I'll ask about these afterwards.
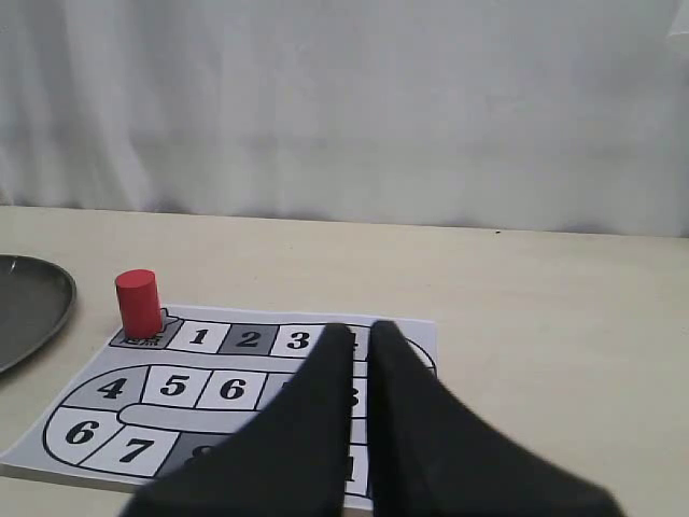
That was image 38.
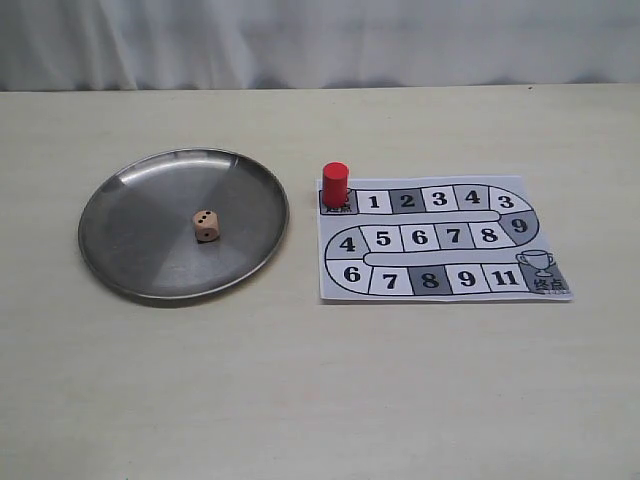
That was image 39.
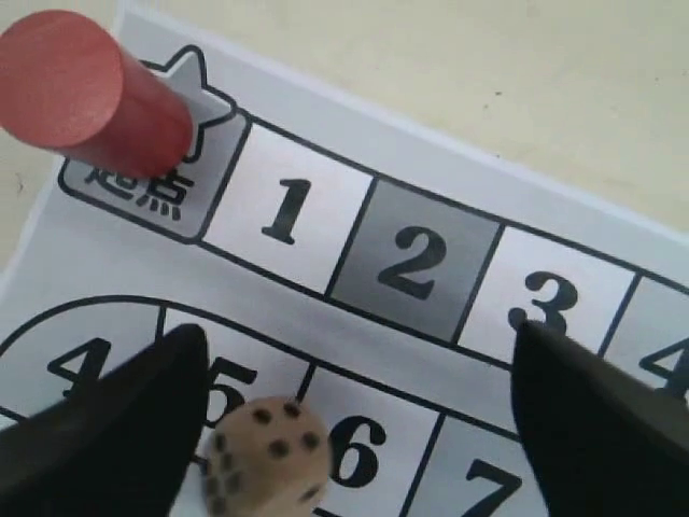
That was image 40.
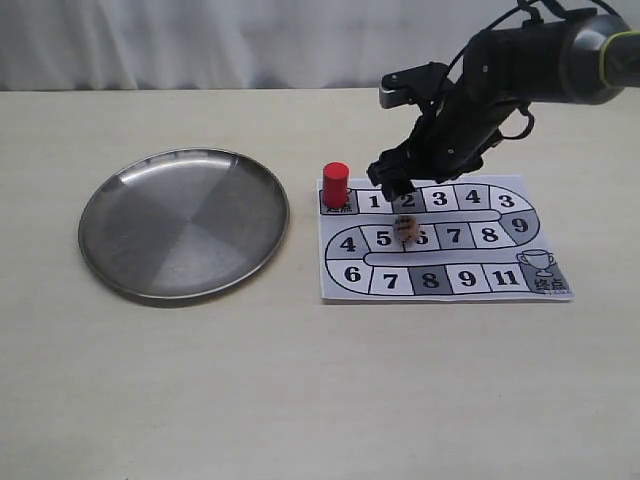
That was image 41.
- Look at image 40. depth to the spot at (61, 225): 182 mm
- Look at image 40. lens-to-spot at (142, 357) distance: 97 mm
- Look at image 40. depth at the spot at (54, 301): 181 mm
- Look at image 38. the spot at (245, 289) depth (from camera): 567 mm
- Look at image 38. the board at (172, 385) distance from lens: 431 mm
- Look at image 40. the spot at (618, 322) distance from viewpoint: 179 mm
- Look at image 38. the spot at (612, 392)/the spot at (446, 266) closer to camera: the spot at (612, 392)
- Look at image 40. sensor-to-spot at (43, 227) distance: 182 mm
